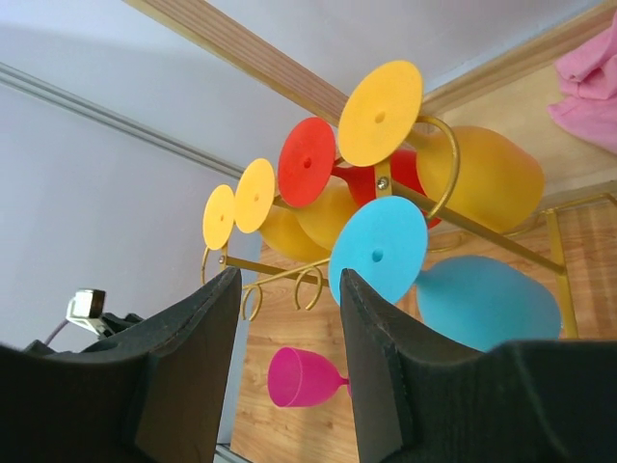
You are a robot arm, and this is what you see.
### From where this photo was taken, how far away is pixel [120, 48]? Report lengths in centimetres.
Approx. 71.7 centimetres

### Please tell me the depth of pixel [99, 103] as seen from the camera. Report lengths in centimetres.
Approx. 89.2 centimetres

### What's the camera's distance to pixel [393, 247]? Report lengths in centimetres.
Approx. 21.3 centimetres

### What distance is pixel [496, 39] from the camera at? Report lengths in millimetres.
Approx. 601 millimetres

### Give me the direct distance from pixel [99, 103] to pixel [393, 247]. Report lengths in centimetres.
Approx. 92.4 centimetres

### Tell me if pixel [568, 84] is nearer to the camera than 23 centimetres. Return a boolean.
False

